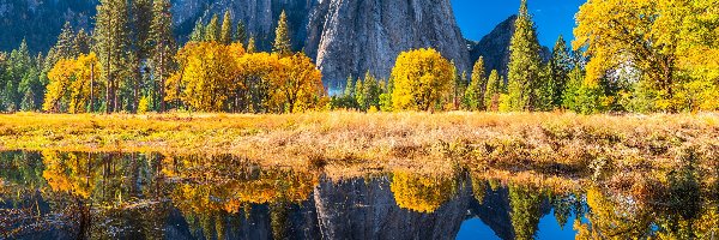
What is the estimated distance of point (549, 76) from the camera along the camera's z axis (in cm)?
7700

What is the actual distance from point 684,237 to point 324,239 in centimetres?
632

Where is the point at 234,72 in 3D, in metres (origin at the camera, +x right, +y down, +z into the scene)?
(-17.61, -6.66, 63.88)

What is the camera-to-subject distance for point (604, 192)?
12.7 m

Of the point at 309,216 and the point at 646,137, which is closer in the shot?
the point at 309,216

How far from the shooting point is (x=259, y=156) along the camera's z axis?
2095cm

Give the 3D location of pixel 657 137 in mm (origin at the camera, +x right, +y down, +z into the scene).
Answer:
(13183, 769, 20109)

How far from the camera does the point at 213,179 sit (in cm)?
1345

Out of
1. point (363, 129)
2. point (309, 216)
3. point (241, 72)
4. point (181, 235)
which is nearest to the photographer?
point (181, 235)

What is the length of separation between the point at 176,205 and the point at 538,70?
212ft

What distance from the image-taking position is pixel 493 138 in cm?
2073

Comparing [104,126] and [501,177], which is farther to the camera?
[104,126]

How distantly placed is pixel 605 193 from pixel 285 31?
71330mm

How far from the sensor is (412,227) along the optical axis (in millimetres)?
8680

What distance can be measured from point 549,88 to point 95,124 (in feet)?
225

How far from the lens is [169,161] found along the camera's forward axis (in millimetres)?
18219

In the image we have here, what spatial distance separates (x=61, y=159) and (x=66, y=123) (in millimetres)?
16778

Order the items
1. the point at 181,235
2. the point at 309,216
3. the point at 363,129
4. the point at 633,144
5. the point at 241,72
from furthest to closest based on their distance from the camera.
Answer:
the point at 241,72, the point at 363,129, the point at 633,144, the point at 309,216, the point at 181,235

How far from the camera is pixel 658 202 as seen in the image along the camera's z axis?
11.3 m

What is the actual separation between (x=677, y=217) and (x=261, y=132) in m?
22.8

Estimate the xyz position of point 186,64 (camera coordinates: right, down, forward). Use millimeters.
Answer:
(-23790, -7656, 62406)

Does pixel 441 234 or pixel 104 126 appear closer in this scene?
pixel 441 234

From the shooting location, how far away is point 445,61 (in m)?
63.4
